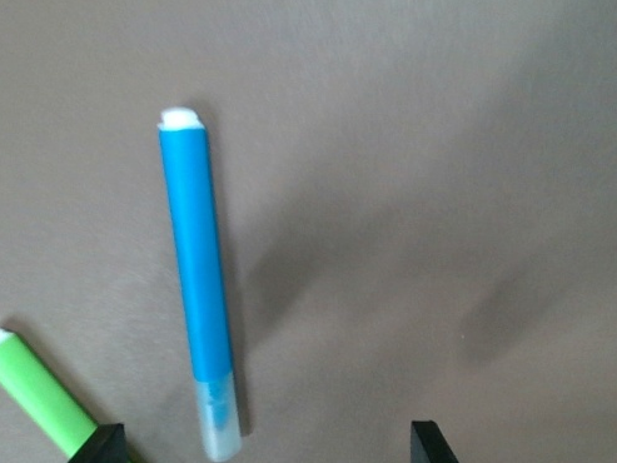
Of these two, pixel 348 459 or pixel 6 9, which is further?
pixel 348 459

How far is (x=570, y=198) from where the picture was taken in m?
0.17

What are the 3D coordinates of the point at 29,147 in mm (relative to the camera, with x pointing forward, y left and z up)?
(179, 104, 31)

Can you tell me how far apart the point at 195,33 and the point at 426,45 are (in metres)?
0.08

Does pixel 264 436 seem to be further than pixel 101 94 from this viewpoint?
Yes

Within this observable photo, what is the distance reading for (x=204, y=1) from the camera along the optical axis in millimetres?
163

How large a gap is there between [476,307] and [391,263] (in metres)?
0.04

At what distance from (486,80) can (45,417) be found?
206 millimetres

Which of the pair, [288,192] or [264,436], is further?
[264,436]

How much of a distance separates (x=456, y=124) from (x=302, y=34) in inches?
2.33

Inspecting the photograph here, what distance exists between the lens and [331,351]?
18.4 centimetres

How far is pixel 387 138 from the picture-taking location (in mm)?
166

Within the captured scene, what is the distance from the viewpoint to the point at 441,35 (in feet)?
0.52

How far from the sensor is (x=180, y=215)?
164 millimetres

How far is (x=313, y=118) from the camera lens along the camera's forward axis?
0.550ft

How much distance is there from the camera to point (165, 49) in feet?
0.55

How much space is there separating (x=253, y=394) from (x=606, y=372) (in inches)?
5.23

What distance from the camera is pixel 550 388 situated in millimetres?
179

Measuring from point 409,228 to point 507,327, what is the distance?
0.05 meters

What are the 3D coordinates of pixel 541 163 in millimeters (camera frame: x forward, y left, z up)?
(163, -78, 23)

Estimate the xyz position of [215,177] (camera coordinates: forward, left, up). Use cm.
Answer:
(17.5, 3.3, 1.9)
